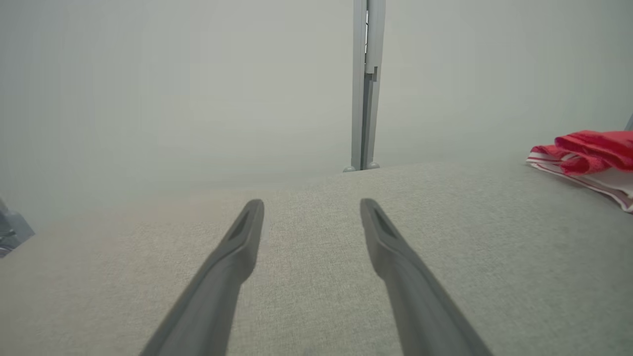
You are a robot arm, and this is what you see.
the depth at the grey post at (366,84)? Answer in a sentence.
I'd say 24.1 in.
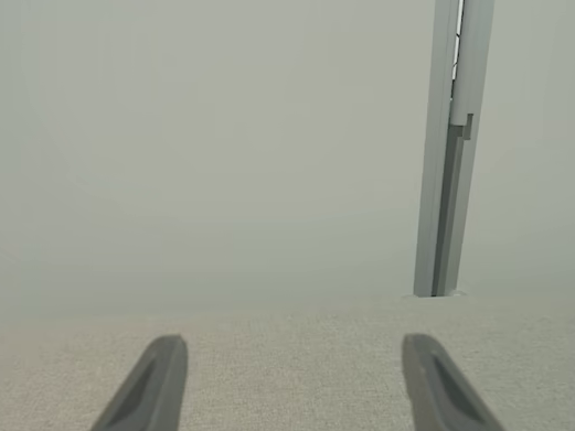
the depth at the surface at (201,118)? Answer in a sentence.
I'd say 28.2 in.
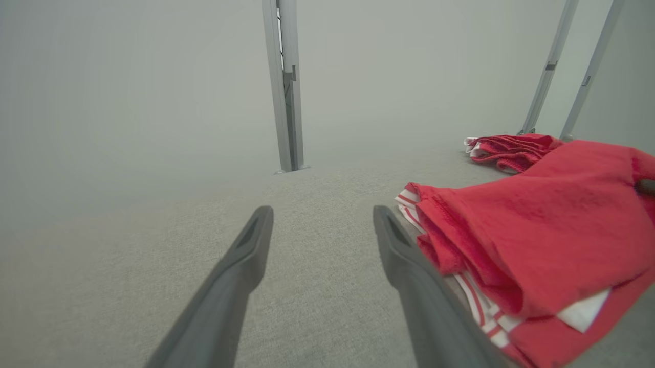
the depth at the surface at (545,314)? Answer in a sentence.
I'd say 6.3 in.
